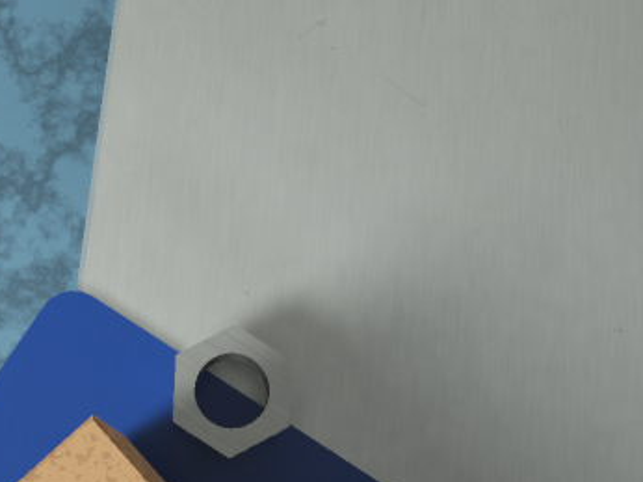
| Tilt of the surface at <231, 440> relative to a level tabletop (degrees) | 0 |
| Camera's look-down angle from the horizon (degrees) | 76 |
